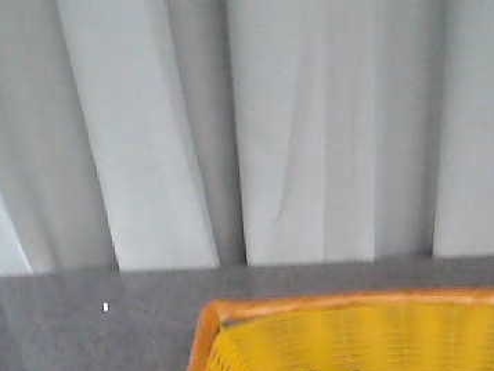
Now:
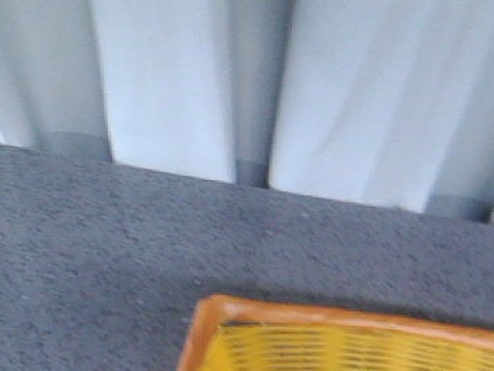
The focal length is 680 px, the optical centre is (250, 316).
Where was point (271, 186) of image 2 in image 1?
[249, 261]
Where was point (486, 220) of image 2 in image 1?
[429, 256]
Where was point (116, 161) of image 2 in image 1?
[123, 268]
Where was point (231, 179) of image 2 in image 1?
[216, 262]
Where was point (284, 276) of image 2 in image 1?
hidden
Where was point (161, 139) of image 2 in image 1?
[157, 238]
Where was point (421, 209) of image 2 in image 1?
[373, 256]
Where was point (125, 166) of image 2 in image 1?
[130, 272]
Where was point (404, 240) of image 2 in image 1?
[366, 277]
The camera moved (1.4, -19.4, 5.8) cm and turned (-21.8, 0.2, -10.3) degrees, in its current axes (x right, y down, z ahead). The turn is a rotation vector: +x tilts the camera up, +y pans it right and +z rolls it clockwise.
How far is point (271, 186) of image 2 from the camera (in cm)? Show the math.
Same point in image 1: (249, 261)
Lens distortion: small
Without the rotation = (249, 261) rotated by (21.8, -0.2, 10.3) degrees = (283, -20)
Parallax in y = -20 - 186 = -206 px
Pixels from centre = -20 - 316 = -336 px
Depth = (focal length * move down - pixels from centre * move ahead) / parallax = (680 * (-19.4) - (-336) * 5.8) / (-206) = (-13192 - (-1948.8)) / (-206) = -11243.2 / (-206) = 54.6 cm
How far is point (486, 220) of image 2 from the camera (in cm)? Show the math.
Same point in image 1: (429, 256)
Lens distortion: small
Without the rotation = (429, 256) rotated by (21.8, -0.2, 10.3) degrees = (479, 12)
Parallax in y = 12 - 220 = -208 px
Pixels from centre = 12 - 316 = -304 px
Depth = (focal length * move down - pixels from centre * move ahead) / parallax = (680 * (-19.4) - (-304) * 5.8) / (-208) = (-13192 - (-1763.2)) / (-208) = -11428.8 / (-208) = 54.9 cm
